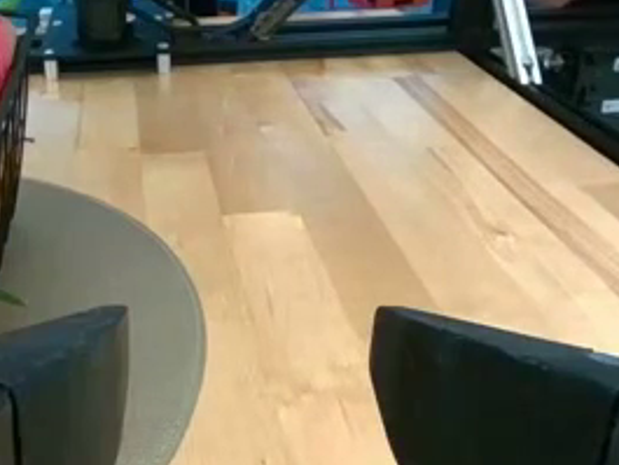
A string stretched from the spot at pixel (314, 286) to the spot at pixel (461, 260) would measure 8.9 centimetres.
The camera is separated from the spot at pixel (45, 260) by 40.9 centimetres.
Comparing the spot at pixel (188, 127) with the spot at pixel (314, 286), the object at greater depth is the spot at pixel (188, 127).
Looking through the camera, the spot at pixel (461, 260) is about 44.4 centimetres away.
